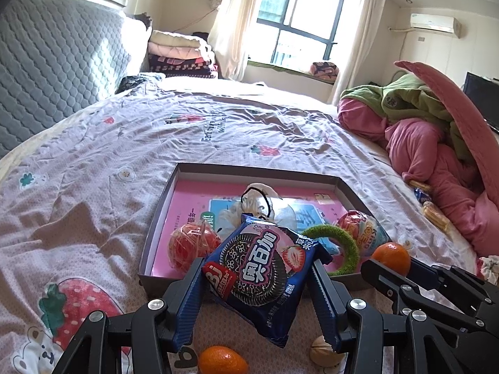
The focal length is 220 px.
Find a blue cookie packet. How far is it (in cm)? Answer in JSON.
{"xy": [258, 271], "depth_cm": 10.3}
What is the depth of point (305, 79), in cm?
256.1
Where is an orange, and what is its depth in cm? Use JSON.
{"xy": [224, 369], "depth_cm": 12.0}
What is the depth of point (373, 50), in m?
2.283
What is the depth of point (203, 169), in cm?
35.0
